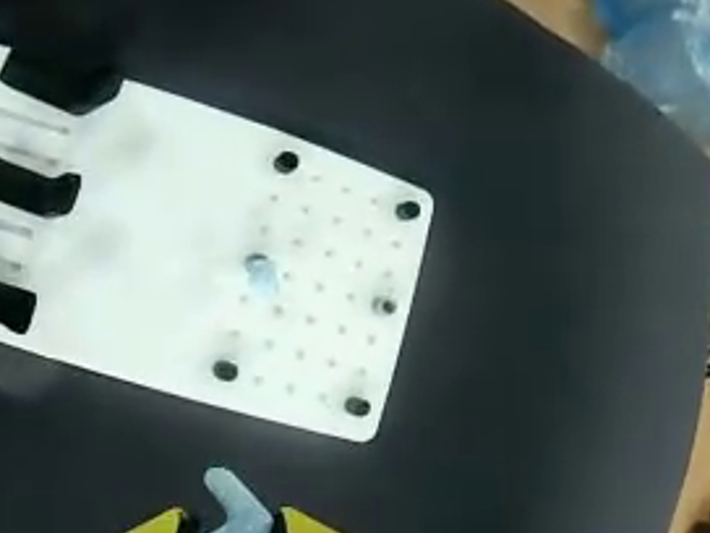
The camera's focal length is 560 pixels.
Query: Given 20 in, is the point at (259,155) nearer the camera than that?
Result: Yes.
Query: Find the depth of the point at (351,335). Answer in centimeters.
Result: About 31.6 cm.
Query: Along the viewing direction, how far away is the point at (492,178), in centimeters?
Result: About 37.9 cm.
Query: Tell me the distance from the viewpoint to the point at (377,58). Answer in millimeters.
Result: About 351 mm.
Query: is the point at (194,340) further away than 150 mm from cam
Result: Yes.
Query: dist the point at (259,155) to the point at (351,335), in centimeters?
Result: About 11.5 cm.
